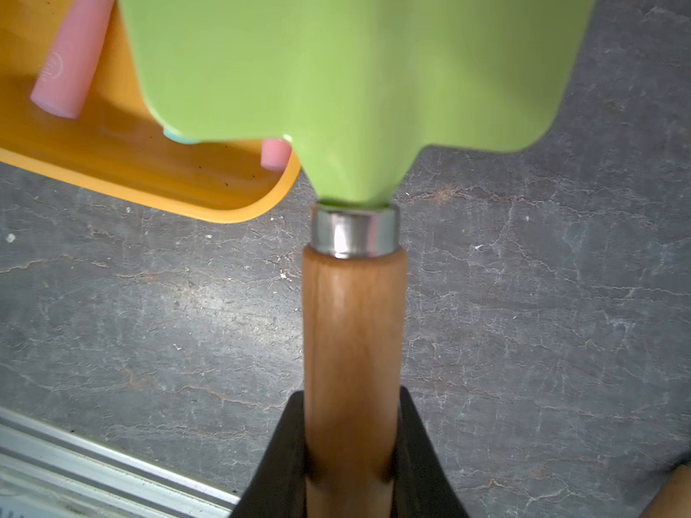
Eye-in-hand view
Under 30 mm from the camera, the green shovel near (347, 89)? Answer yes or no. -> no
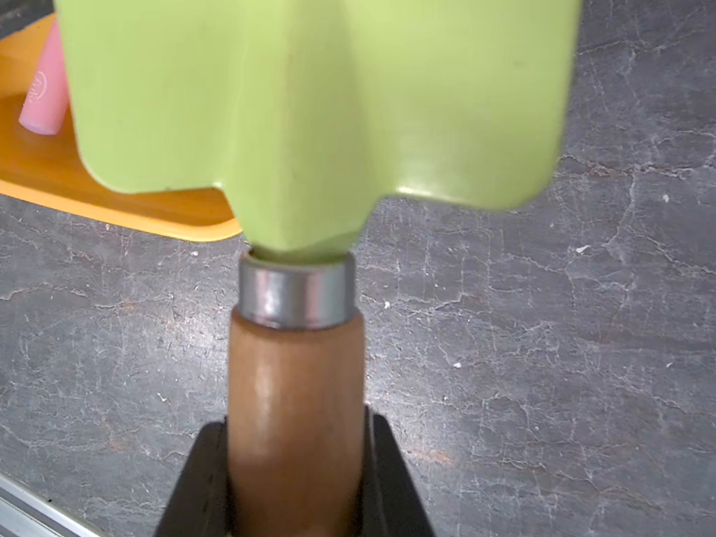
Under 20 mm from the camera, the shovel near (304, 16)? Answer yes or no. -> no
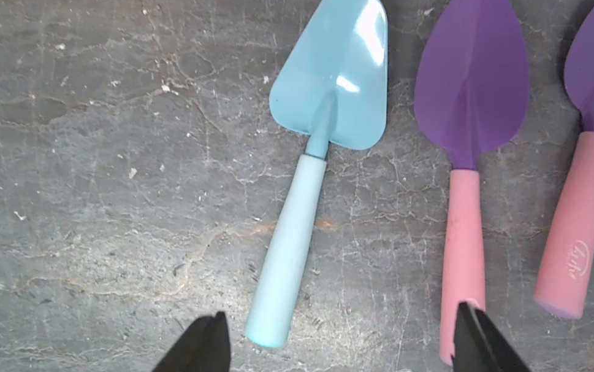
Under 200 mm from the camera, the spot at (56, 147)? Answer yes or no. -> no
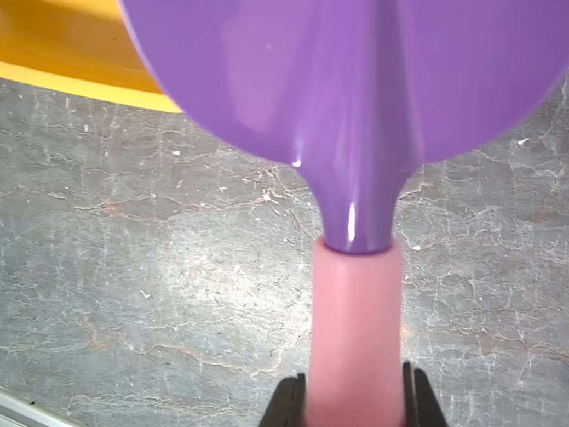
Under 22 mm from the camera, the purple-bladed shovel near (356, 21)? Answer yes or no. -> no
